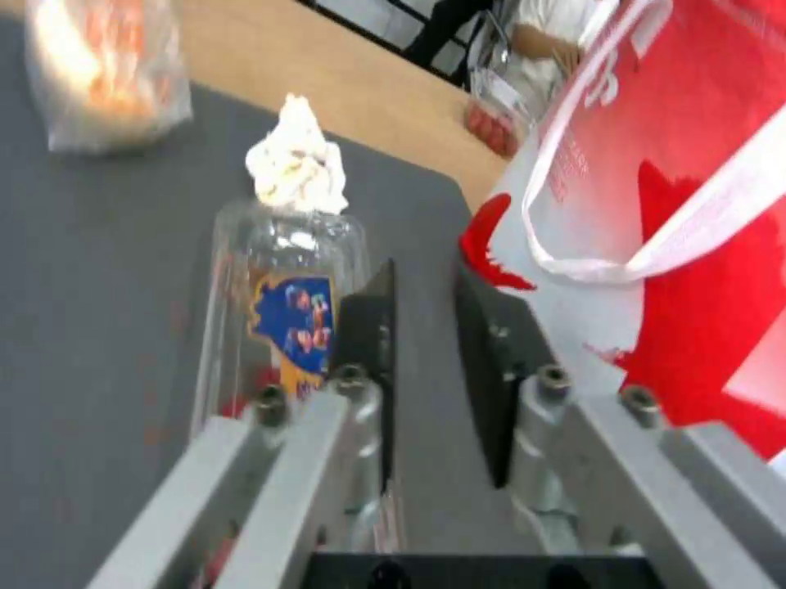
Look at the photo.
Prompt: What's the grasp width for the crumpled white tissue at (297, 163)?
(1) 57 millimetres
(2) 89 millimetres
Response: 2

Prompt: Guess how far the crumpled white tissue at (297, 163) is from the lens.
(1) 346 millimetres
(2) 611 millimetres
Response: 1

